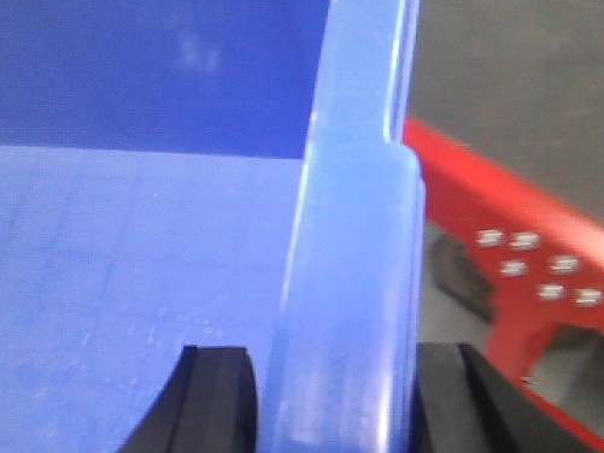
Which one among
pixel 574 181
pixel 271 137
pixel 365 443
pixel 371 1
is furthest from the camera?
pixel 574 181

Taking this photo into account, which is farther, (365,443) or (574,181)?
(574,181)

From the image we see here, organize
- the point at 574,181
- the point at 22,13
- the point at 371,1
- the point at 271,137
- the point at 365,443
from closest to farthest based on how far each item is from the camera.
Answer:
the point at 365,443
the point at 371,1
the point at 22,13
the point at 271,137
the point at 574,181

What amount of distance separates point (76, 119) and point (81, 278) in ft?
0.26

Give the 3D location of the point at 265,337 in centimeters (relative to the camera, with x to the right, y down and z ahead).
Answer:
(-1.7, 5.4, 28.8)

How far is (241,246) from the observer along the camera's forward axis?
297mm

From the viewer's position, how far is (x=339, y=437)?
0.280 feet

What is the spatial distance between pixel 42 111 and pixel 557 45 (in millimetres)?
545

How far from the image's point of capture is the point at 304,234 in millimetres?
101

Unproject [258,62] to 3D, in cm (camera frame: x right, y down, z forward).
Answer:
(-1.8, -6.9, 25.0)

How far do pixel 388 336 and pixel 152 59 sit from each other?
0.20m

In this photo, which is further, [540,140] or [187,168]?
[540,140]

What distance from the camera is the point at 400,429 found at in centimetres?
8.7

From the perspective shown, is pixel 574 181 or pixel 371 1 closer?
pixel 371 1

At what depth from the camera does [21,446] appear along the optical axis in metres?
0.27

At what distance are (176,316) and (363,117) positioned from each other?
18.6cm

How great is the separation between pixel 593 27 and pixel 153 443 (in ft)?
2.29

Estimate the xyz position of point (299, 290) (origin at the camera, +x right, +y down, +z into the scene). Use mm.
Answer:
(0, 10, 96)

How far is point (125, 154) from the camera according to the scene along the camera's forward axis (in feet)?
1.08

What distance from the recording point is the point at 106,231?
30.8 cm

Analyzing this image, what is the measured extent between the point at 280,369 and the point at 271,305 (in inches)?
8.01

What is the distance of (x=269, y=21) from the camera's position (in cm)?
23.0

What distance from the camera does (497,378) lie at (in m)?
0.09
